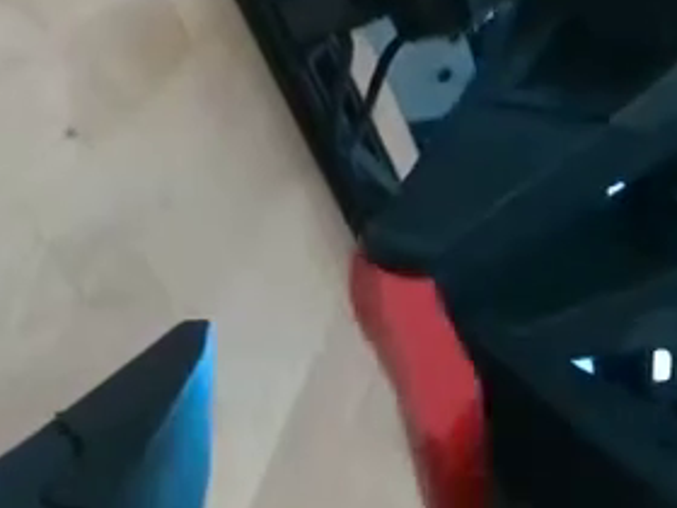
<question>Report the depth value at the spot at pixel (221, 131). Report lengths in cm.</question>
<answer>43.8 cm</answer>
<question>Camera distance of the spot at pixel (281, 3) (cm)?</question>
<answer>48.7 cm</answer>
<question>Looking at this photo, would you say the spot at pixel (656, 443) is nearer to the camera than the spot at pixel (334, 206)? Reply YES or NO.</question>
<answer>YES</answer>
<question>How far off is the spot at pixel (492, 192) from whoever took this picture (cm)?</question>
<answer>11.1 cm</answer>
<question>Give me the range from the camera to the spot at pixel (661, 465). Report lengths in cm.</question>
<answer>6.9 cm</answer>
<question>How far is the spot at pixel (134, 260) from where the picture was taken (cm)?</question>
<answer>35.3 cm</answer>
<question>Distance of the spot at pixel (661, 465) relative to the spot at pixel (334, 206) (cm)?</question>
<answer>48.2 cm</answer>
